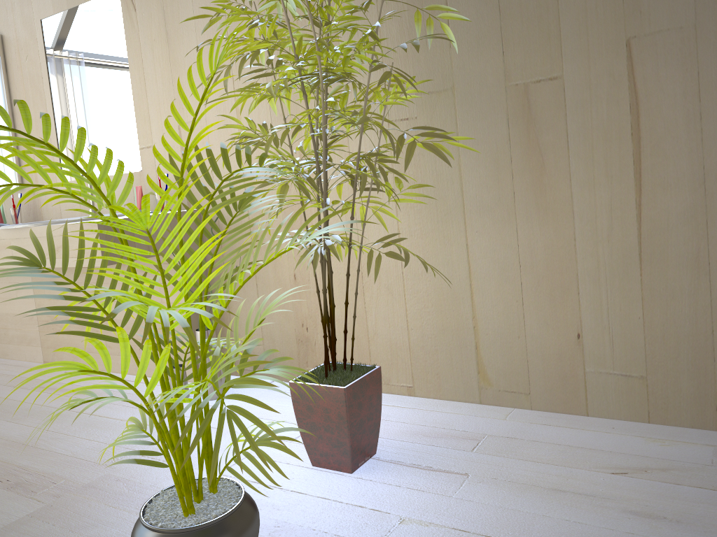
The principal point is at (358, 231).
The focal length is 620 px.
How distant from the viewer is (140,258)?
1.09 meters

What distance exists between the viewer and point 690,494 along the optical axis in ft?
4.90

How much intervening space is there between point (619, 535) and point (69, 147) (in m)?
3.06

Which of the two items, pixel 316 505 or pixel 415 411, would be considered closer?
pixel 316 505

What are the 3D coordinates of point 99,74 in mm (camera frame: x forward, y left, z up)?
(3089, 1293, 783)

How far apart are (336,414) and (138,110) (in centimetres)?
191

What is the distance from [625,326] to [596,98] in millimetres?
705

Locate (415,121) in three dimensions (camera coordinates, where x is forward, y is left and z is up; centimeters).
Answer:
(220, -20, 39)

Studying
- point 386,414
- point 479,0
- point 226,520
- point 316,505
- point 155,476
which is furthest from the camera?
point 386,414

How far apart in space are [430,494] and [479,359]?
0.66 meters

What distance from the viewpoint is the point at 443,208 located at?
7.18 feet

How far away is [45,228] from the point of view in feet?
8.41

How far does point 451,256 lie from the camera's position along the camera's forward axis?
2.19m

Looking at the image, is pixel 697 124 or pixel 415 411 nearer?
pixel 697 124

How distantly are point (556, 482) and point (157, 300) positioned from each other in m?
1.93

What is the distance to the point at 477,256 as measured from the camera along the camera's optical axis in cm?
214

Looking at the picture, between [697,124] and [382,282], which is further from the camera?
[382,282]

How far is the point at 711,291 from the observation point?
178 cm

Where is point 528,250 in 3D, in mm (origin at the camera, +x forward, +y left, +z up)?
(2044, -562, -64)

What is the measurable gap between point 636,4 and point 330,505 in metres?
1.64

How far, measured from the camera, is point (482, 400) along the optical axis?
2.20m

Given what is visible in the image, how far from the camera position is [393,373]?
238 centimetres

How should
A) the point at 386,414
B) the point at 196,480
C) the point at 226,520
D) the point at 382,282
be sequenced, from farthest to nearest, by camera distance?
the point at 382,282
the point at 386,414
the point at 196,480
the point at 226,520
